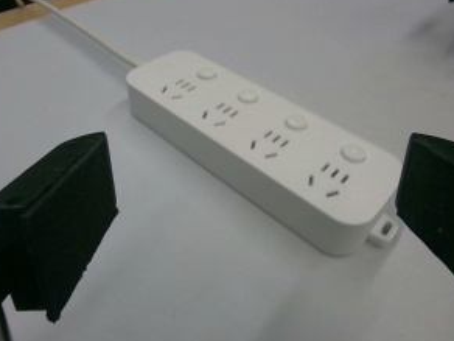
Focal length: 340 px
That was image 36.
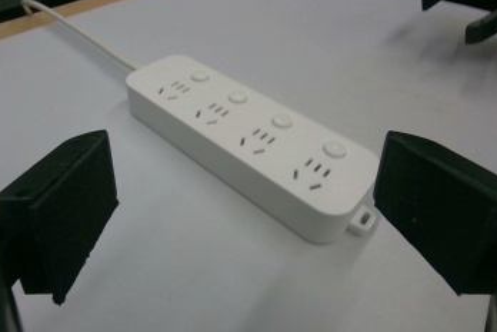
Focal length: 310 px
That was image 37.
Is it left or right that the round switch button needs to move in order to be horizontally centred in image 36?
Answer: Left
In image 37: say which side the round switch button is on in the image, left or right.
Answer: Right
